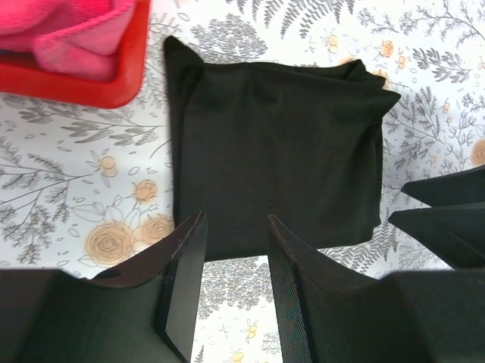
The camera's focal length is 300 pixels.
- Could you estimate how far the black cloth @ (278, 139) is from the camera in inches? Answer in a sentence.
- It's about 11.4in away.
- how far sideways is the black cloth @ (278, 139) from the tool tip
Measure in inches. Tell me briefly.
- Around 1.6in to the right.
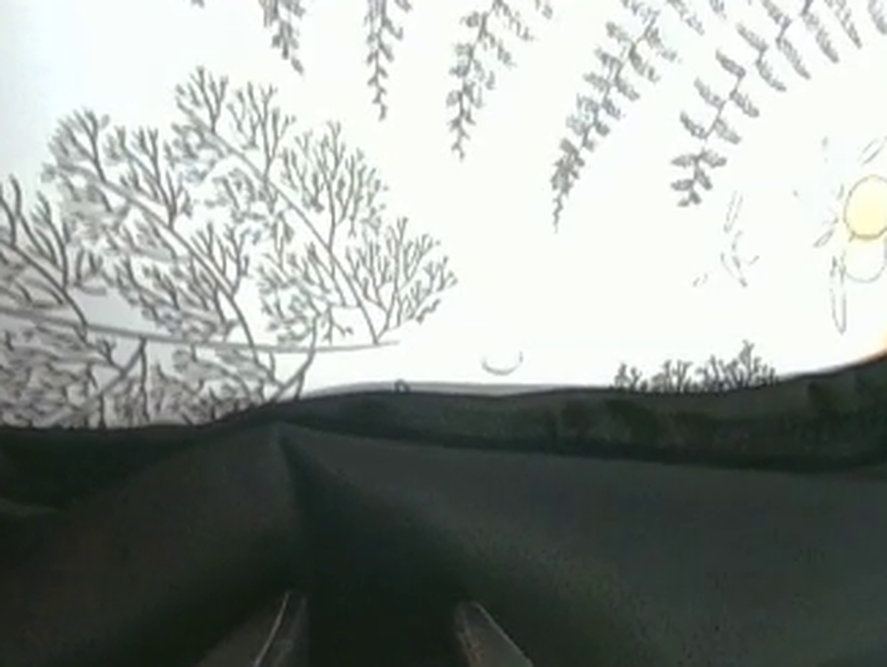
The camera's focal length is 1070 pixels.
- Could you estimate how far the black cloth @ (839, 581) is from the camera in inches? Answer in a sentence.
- It's about 6.4in away.
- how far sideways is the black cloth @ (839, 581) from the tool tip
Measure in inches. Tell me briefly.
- Around 2.8in to the right.
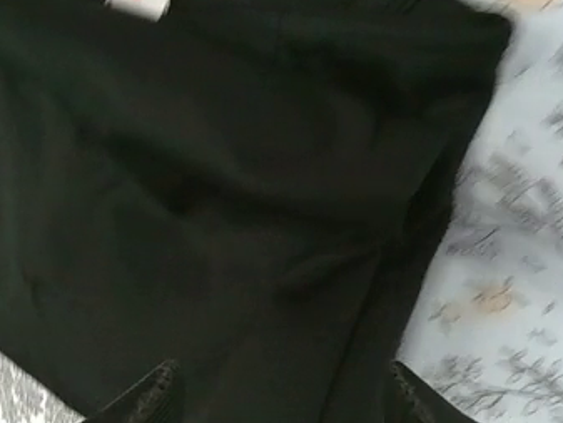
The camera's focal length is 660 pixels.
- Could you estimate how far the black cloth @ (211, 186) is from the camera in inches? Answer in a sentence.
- It's about 8.8in away.
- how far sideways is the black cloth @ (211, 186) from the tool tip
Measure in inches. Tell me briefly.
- Around 1.0in to the left.
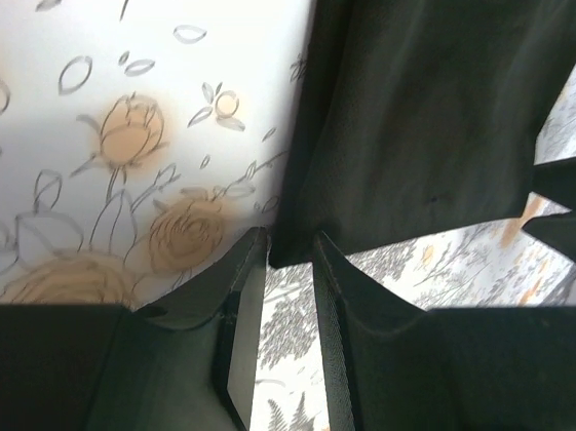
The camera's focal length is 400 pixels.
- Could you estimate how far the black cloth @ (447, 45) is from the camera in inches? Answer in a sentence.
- It's about 6.9in away.
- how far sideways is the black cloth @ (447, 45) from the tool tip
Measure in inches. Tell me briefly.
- Around 2.8in to the right.
